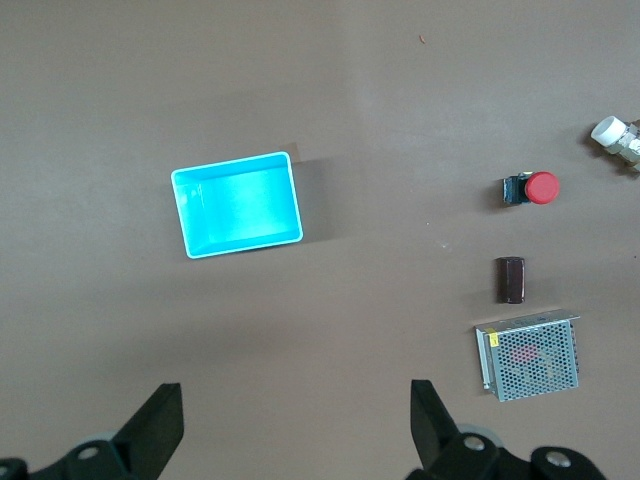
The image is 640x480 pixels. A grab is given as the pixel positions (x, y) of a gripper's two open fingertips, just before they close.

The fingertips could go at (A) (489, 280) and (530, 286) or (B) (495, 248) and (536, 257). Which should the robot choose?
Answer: A

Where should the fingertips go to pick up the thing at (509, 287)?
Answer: [[490, 279], [529, 278]]

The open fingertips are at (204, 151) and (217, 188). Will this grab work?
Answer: Yes

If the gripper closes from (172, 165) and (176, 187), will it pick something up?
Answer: No

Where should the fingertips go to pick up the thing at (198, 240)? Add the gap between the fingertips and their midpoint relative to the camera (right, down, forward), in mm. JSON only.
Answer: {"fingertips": [[232, 155], [236, 177]], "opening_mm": 28, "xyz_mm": [-111, -98, 486]}

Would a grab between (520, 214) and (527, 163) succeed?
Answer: Yes

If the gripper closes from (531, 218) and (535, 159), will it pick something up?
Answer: Yes

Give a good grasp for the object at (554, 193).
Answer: [[530, 165], [530, 212]]

